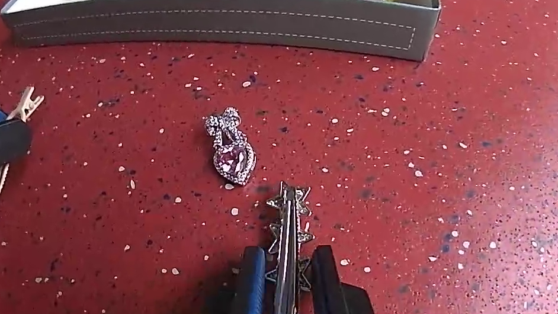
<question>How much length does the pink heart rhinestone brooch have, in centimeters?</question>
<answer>Roughly 3.4 cm</answer>
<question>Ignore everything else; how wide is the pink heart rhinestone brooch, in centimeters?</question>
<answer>Roughly 1.7 cm</answer>
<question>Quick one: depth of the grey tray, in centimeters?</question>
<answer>Roughly 18.9 cm</answer>
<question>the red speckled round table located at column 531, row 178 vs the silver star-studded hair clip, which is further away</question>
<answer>The red speckled round table</answer>
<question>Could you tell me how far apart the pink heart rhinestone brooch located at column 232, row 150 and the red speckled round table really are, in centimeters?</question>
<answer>Roughly 14.2 cm</answer>
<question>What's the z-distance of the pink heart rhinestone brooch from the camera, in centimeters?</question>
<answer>Roughly 15.3 cm</answer>
